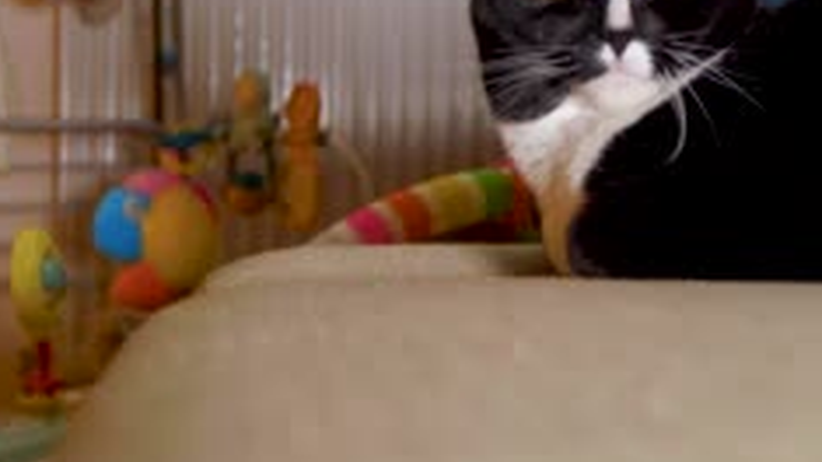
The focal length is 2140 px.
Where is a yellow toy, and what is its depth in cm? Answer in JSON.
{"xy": [36, 313], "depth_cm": 171.5}
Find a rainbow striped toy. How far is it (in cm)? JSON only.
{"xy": [445, 211], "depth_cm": 146.9}
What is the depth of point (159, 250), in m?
1.74
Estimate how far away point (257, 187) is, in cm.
194.1
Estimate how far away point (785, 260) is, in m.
1.05
